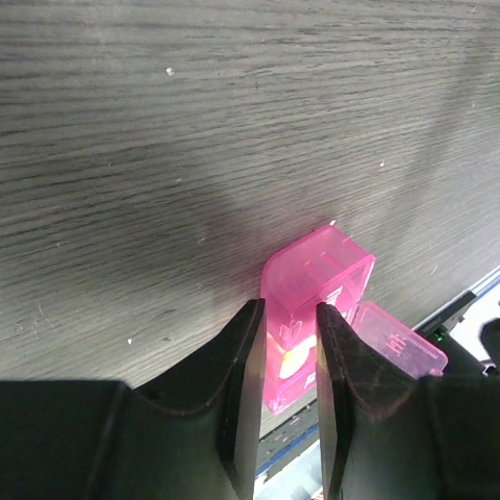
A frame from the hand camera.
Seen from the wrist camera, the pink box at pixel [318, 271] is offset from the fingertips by 1.1 centimetres right.
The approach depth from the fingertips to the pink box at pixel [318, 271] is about 0.5 centimetres.
